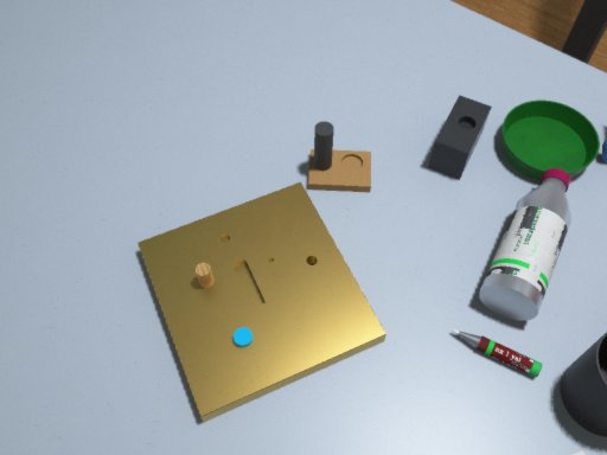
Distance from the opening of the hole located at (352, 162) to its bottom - 0.005 metres
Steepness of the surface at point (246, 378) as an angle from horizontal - 0°
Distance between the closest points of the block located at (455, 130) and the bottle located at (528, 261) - 0.072 metres
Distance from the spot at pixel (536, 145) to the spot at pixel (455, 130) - 0.120 metres
